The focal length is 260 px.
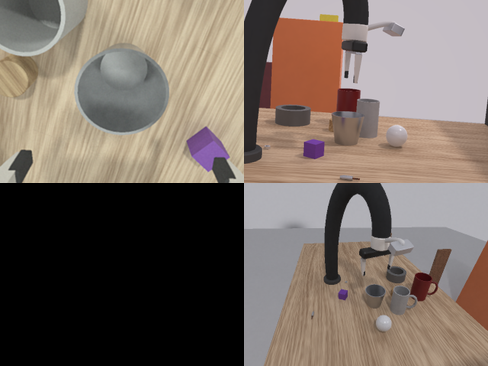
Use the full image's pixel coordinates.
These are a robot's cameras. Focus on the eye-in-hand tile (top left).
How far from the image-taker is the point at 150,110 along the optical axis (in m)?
0.26

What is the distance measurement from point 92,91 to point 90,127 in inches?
3.24

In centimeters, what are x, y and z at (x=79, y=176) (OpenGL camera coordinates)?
(-6.1, -12.1, -37.4)

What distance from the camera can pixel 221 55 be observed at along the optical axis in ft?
0.97

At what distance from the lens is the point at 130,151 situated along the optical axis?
35.4 centimetres

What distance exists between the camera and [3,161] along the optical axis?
367mm

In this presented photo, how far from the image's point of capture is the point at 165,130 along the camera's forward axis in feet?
1.11

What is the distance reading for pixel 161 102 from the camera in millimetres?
246

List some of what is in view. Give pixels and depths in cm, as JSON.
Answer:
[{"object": "cup", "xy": [121, 90], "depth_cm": 31.3}, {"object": "cylinder", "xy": [13, 75], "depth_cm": 27.7}, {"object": "mug", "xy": [26, 4], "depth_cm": 26.8}, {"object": "cube", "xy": [206, 148], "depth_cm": 30.8}]

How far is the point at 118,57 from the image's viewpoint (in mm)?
296

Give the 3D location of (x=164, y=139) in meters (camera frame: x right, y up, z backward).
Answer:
(0.056, -0.064, -0.344)

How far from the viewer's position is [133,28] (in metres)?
0.29

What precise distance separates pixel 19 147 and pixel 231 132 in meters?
0.28
